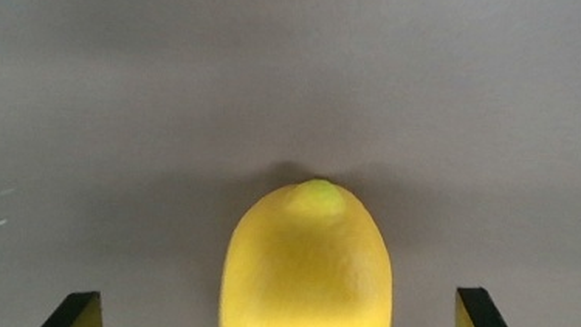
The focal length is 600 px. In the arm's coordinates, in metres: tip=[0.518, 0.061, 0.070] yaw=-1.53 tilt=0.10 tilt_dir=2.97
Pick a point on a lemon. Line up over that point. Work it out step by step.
Lemon: at (307, 321)
Going straight down, the gripper lands at: (286, 245)
Offset right in the picture ≈ 0.007 m
Offset up in the picture ≈ -0.021 m
Picture right, in the arm's axes = (cos(yaw), sin(yaw)) = (cos(-1.53), sin(-1.53)) = (0.041, -0.999)
Picture up, in the arm's axes = (-sin(yaw), cos(yaw)) = (0.999, 0.041)
Move = offset right × picture right + offset up × picture up = 0.007 × (0.041, -0.999) + (-0.021) × (0.999, 0.041) = (-0.021, -0.008) m
Goal = tip + move = (0.518, 0.061) + (-0.021, -0.008) = (0.497, 0.053) m
Length of the move = √((-0.021)² + (-0.008)²) = 0.022 m
Lined up before the move (within 0.02 m)? 0.022 ≥ 0.02, so no
